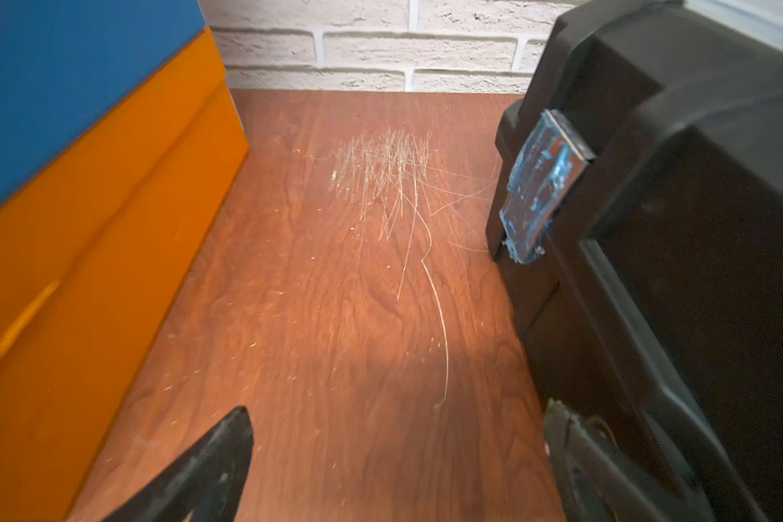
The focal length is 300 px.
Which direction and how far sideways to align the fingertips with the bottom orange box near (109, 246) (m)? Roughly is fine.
Left 0.17m
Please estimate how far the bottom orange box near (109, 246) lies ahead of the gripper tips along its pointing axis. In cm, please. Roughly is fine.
Roughly 9cm
